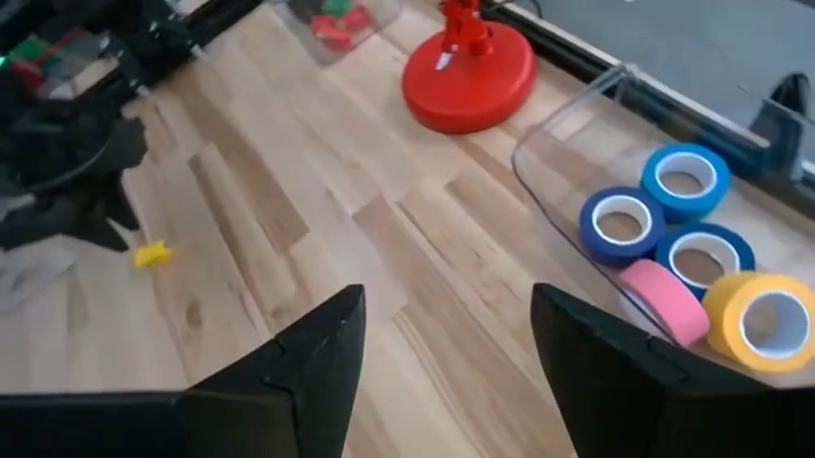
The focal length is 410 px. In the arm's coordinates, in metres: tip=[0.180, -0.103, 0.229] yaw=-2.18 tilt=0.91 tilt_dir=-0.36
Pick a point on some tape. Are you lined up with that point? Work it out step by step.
Tape: pixel (683, 158)
Going straight down, the gripper lands at: (528, 404)
Gap right in the image ≈ 0.149 m
Gap up in the image ≈ 0.177 m
Image right, in the arm's axes = (cos(yaw), sin(yaw)) = (cos(-2.18), sin(-2.18)) = (-0.572, -0.820)
Image up, in the arm's axes = (-sin(yaw), cos(yaw)) = (0.820, -0.572)
Move = gap right · image right + gap up · image up = 0.149 · (-0.572, -0.820) + 0.177 · (0.820, -0.572) = (0.060, -0.223) m
Goal = tip + move = (0.180, -0.103) + (0.060, -0.223) = (0.240, -0.326) m
Distance to move = √(0.060² + (-0.223)²) = 0.231 m
Lined up (within 0.02 m)? 0.231 ≥ 0.02, so no
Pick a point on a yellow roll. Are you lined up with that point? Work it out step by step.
Yellow roll: pixel (782, 354)
Going straight down, the gripper lands at: (528, 404)
Gap right in the image ≈ 0.157 m
Gap up in the image ≈ 0.019 m
Image right, in the arm's axes = (cos(yaw), sin(yaw)) = (cos(-2.18), sin(-2.18)) = (-0.572, -0.820)
Image up, in the arm's axes = (-sin(yaw), cos(yaw)) = (0.820, -0.572)
Move = gap right · image right + gap up · image up = 0.157 · (-0.572, -0.820) + 0.019 · (0.820, -0.572) = (-0.074, -0.140) m
Goal = tip + move = (0.180, -0.103) + (-0.074, -0.140) = (0.106, -0.243) m
Distance to move = √((-0.074)² + (-0.140)²) = 0.158 m
Lined up (within 0.02 m)? 0.158 ≥ 0.02, so no
